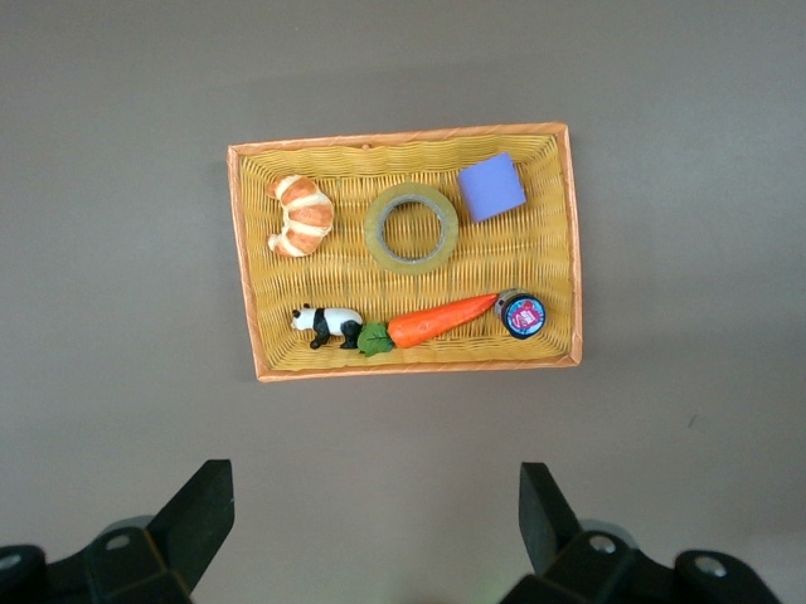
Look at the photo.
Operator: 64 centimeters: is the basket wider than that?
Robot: no
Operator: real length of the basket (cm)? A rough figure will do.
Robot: 40 centimeters
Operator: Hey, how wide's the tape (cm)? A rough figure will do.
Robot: 11 centimeters
